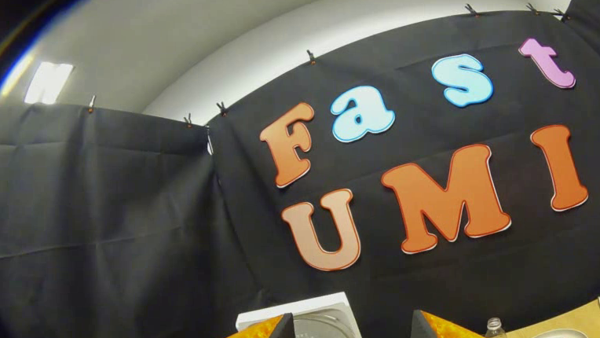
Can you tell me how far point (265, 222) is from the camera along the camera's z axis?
3.537ft

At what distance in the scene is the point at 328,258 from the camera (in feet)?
2.770

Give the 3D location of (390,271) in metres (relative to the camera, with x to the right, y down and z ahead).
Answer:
(0.276, 0.357, 0.676)

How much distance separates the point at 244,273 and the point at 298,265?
0.937 ft

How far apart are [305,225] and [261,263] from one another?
344 millimetres

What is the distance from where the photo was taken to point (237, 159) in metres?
1.210

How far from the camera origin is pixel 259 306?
98.9 centimetres

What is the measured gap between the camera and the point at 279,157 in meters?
1.038

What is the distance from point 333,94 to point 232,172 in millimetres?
633

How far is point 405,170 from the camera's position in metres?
0.695

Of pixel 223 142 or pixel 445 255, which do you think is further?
pixel 223 142

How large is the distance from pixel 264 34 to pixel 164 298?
5.542 ft

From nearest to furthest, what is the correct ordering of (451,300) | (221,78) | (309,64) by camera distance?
(451,300) < (309,64) < (221,78)

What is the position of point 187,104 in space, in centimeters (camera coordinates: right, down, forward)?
(-83.0, -56.3, 165.4)

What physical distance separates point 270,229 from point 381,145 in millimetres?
622

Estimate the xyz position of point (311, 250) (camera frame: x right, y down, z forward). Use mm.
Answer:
(37, 345, 895)

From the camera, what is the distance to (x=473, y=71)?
0.599 meters

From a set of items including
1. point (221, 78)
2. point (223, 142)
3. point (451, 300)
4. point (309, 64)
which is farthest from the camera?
point (221, 78)

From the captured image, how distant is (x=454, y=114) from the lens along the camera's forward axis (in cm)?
62.8

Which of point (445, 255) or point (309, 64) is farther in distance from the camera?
point (309, 64)

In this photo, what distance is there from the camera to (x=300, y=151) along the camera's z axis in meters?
0.984

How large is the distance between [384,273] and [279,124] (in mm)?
787
